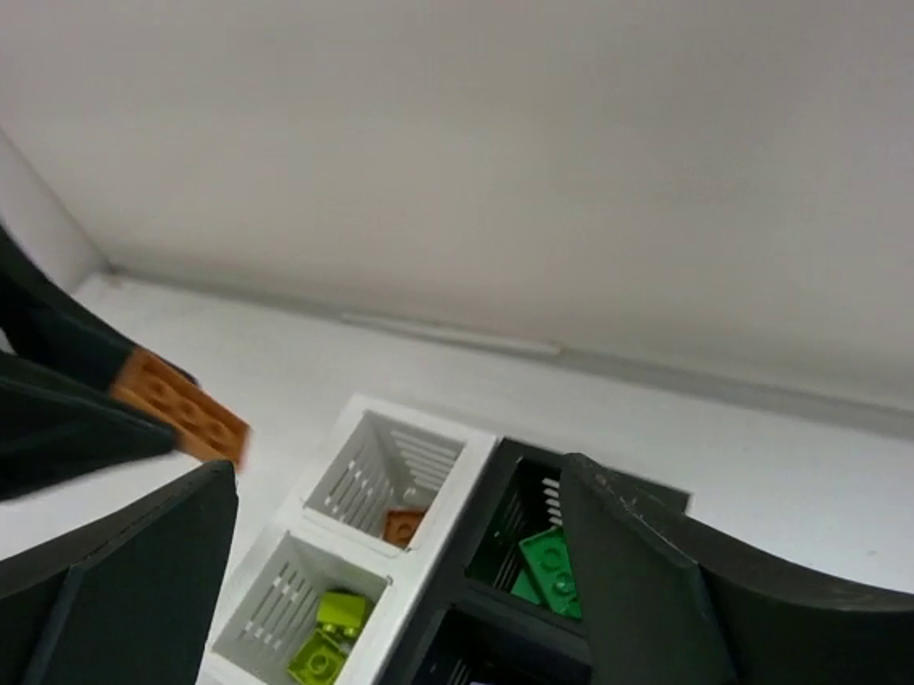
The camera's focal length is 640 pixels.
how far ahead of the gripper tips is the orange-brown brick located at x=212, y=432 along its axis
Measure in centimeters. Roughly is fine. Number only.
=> 9
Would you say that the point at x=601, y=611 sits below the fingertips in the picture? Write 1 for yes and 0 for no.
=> 1
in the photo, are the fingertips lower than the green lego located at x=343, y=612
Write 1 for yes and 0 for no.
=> 0
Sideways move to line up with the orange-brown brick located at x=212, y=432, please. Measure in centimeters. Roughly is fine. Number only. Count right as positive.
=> -9
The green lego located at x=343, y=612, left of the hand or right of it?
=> left
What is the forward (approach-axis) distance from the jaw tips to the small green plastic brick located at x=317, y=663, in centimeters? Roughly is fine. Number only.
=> 4
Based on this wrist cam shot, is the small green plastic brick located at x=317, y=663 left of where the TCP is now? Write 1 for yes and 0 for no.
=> 1
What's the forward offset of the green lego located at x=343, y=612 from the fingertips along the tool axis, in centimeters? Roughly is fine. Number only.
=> 7
